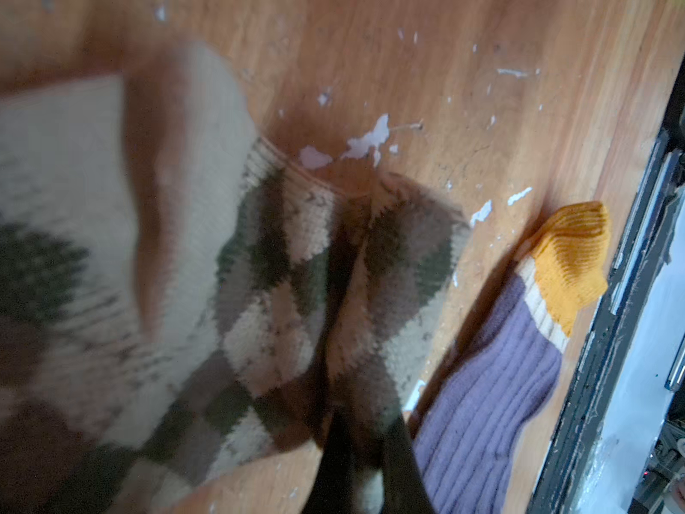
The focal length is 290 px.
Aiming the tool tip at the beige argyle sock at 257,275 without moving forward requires 26 millimetres to the left and 48 millimetres up.
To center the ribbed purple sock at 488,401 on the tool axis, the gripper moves 65 millimetres to the right and 43 millimetres down.
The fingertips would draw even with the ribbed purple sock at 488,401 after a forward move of 36 millimetres.
